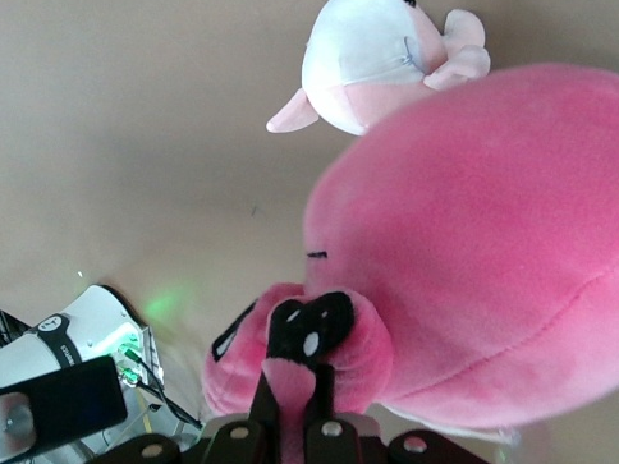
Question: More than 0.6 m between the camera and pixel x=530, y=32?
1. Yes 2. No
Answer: 2

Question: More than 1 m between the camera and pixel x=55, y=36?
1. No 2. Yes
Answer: 1

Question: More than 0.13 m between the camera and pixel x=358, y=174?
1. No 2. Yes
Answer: 2

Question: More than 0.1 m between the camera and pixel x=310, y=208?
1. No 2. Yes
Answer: 2

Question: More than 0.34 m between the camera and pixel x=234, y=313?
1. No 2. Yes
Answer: 2

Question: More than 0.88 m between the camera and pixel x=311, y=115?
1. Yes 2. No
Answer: 2

